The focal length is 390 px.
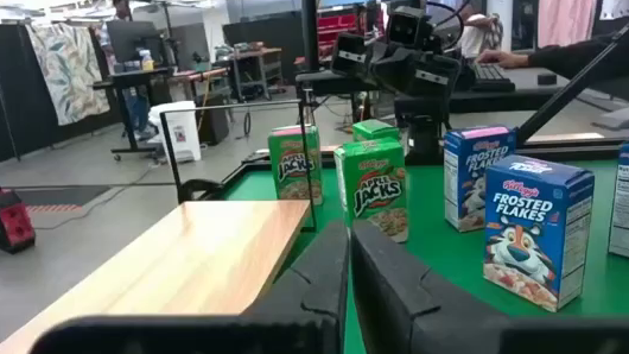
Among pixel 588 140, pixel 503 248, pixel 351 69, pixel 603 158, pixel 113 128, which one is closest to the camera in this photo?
pixel 503 248

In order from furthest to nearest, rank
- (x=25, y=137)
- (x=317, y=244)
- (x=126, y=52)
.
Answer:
(x=25, y=137) → (x=126, y=52) → (x=317, y=244)

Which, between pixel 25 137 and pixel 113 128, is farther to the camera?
pixel 113 128

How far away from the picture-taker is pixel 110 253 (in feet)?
7.718

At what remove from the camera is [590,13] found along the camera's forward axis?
4.522 meters

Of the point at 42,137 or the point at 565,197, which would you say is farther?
the point at 42,137

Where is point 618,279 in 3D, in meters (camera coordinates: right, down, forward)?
(0.288, 0.097, 0.363)

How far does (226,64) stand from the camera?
16.574 ft

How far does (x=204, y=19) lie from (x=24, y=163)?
294.4cm

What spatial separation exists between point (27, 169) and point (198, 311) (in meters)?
5.222

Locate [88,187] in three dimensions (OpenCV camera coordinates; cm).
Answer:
(-211.9, 9.3, 357.1)

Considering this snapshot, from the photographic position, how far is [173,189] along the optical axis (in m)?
3.305

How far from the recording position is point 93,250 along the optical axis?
2.409 metres

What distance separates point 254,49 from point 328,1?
1.154m

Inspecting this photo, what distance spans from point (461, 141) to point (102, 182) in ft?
12.852

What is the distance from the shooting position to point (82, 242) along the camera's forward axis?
2513mm

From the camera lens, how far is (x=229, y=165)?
3.731 meters

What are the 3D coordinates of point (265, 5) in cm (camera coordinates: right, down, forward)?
(-67.6, -235.0, 519.4)

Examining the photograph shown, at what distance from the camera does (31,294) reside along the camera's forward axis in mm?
2024

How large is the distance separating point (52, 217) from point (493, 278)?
3432 mm

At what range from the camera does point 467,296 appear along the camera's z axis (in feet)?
0.211

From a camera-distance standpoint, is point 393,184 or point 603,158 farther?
point 603,158

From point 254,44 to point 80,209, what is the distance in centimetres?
312.7
